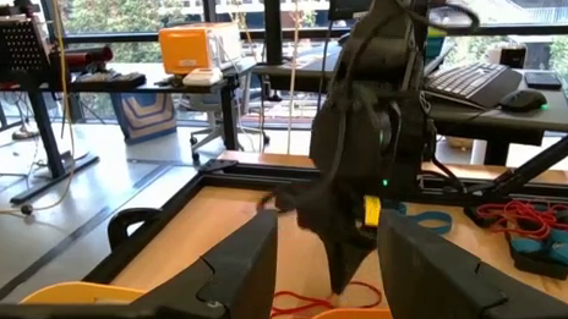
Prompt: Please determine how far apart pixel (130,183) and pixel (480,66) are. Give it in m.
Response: Approx. 2.362 m

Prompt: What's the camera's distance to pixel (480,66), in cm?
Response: Approx. 117.1 cm

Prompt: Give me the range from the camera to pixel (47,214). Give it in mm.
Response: Approx. 2439 mm

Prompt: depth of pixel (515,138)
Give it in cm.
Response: Approx. 82.0 cm

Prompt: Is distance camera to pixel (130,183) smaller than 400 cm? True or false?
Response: True

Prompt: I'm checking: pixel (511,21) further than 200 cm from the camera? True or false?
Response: True

